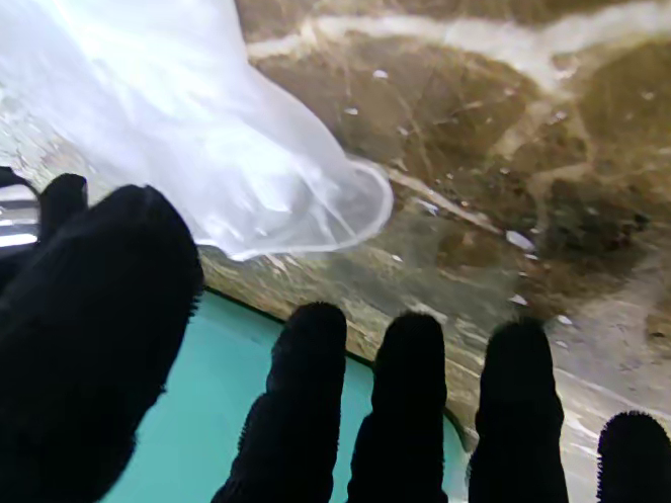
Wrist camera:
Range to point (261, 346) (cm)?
The camera sees point (261, 346) at a depth of 29.0 cm.
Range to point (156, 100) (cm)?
The camera sees point (156, 100) at a depth of 16.2 cm.
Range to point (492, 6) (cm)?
The camera sees point (492, 6) at a depth of 8.5 cm.
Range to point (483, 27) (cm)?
The camera sees point (483, 27) at a depth of 8.9 cm.
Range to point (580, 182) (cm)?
The camera sees point (580, 182) at a depth of 10.5 cm.
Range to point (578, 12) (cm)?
The camera sees point (578, 12) at a depth of 7.8 cm.
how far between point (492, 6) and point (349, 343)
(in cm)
The vector from point (492, 6) to point (349, 343) has a length of 20.7 cm.
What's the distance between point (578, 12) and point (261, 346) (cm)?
The estimated distance from point (261, 346) to point (578, 12) is 23.9 cm.
